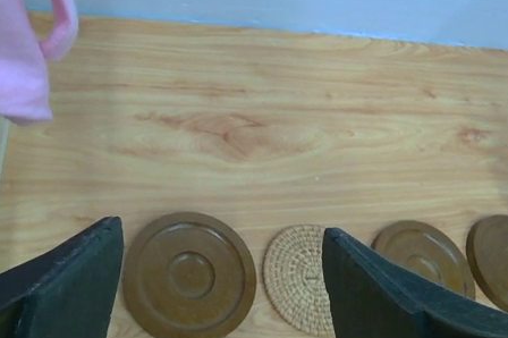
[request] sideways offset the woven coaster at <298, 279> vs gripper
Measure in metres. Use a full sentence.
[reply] The left/right gap between the gripper fingers and the woven coaster at <298, 279> measures 0.064 metres right.
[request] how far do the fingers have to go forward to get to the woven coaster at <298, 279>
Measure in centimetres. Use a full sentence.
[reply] Only counting the approach direction, the woven coaster at <298, 279> is forward of the fingertip plane by 10.0 centimetres.
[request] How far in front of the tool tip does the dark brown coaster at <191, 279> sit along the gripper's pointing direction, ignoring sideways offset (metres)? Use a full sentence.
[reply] The approach depth from the fingertips to the dark brown coaster at <191, 279> is about 0.085 metres.
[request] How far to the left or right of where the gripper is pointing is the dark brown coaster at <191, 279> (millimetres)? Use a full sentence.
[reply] The side-to-side move that centers the gripper on the dark brown coaster at <191, 279> is 28 millimetres left.
